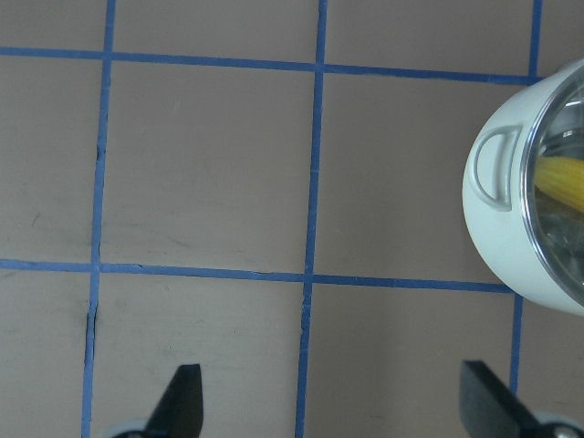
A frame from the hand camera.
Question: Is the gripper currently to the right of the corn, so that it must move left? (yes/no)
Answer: no

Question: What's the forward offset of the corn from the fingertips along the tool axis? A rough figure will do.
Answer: 25 cm

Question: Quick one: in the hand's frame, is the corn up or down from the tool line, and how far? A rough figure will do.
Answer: up by 8 cm

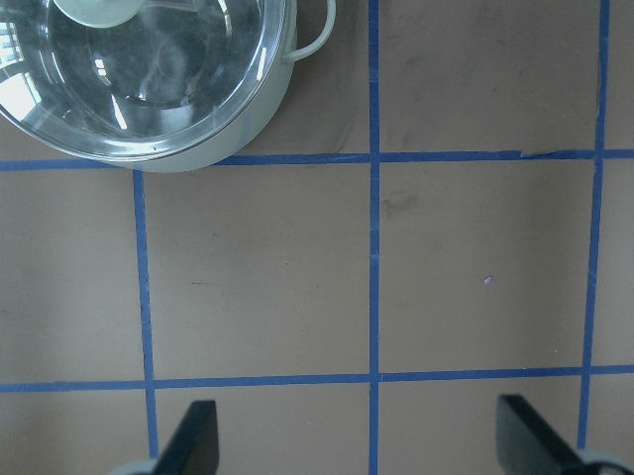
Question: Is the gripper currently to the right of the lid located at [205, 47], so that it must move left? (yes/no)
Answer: yes

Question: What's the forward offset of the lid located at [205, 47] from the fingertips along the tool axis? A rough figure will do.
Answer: 27 cm

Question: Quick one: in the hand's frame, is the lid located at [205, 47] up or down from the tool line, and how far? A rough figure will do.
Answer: up by 21 cm

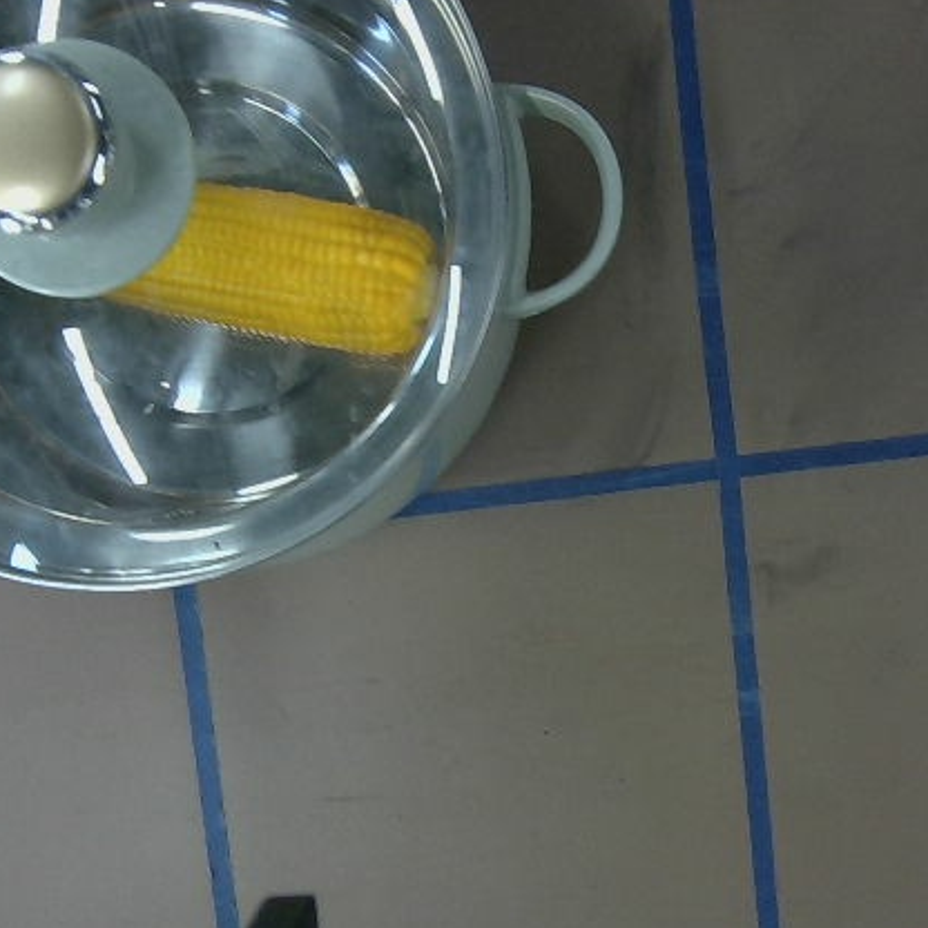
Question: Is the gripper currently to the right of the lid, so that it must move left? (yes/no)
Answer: yes

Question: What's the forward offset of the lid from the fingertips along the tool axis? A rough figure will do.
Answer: 22 cm

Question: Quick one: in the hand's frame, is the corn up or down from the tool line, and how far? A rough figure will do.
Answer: up by 13 cm

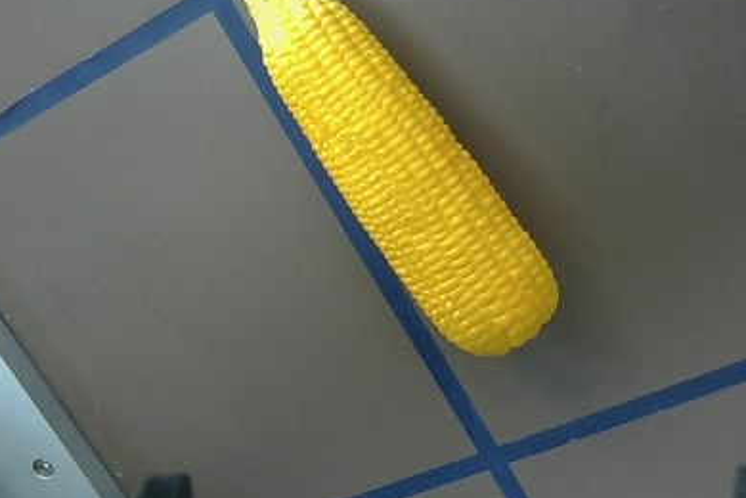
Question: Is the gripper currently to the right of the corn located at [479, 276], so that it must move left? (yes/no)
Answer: no

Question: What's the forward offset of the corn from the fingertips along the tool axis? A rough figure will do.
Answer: 17 cm

